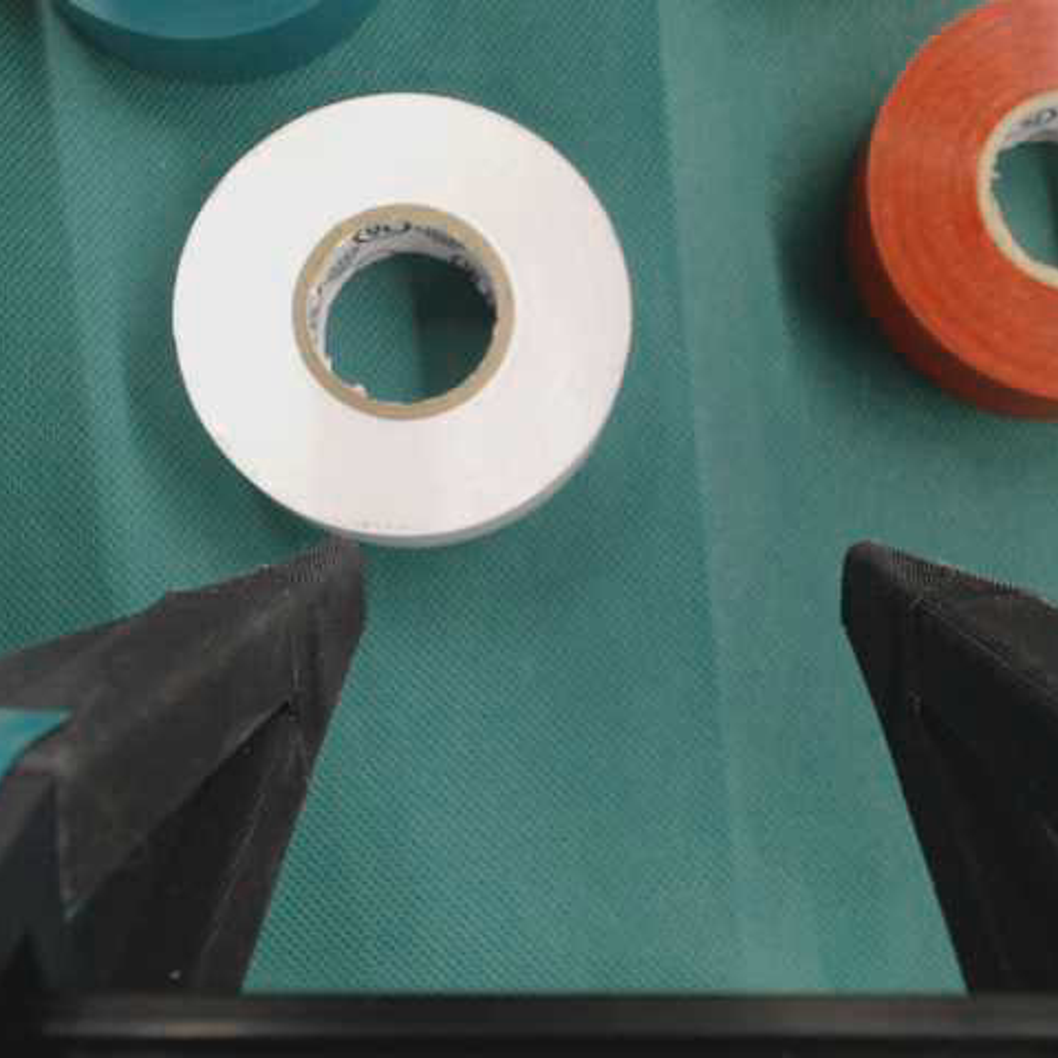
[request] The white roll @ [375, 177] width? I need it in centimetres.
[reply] 7.5 cm
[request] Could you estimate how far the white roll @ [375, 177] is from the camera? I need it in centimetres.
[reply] 23.5 cm
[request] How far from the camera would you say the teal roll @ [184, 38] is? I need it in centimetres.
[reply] 23.9 cm
